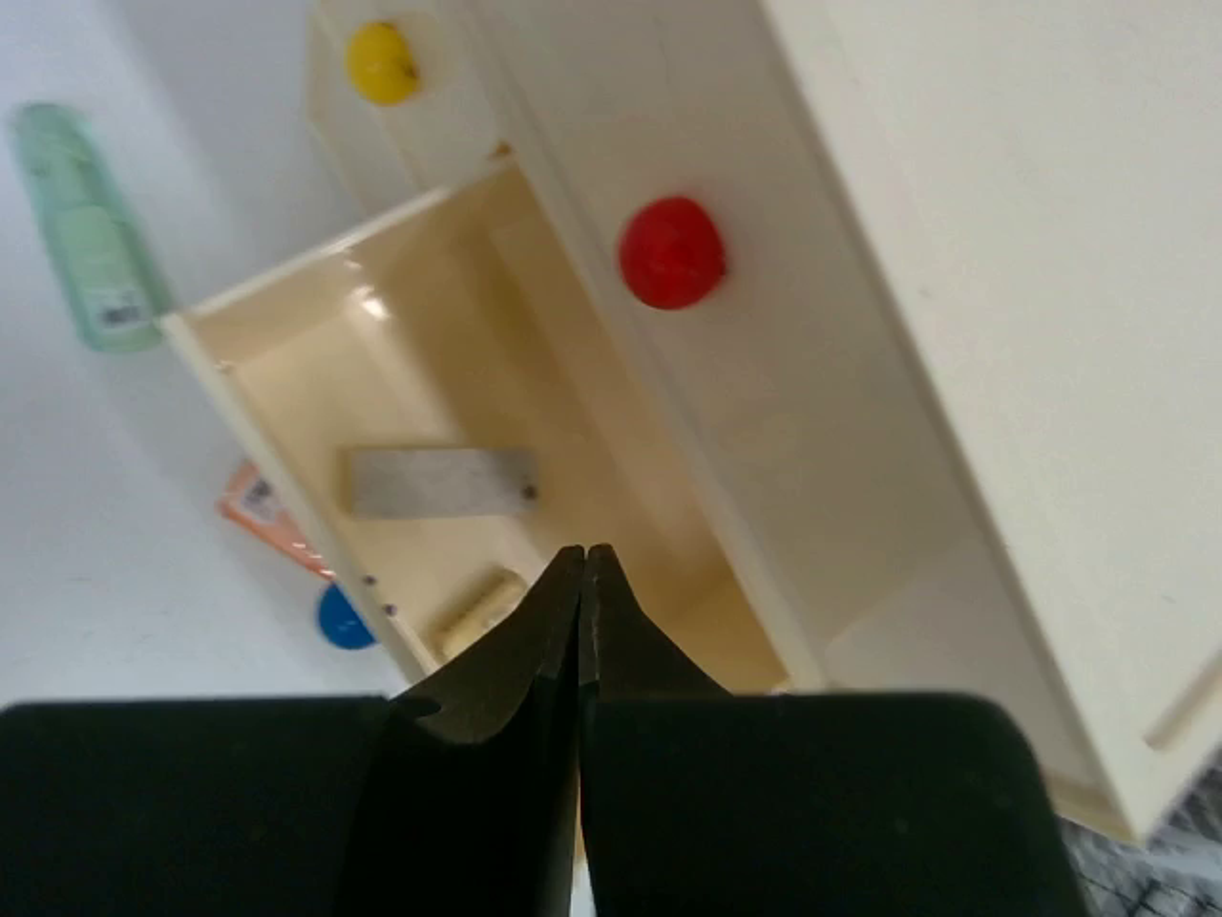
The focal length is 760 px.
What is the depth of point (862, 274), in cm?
10.4
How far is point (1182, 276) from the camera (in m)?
0.126
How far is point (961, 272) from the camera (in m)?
0.105
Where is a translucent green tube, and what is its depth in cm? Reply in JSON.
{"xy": [111, 281], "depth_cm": 25.6}
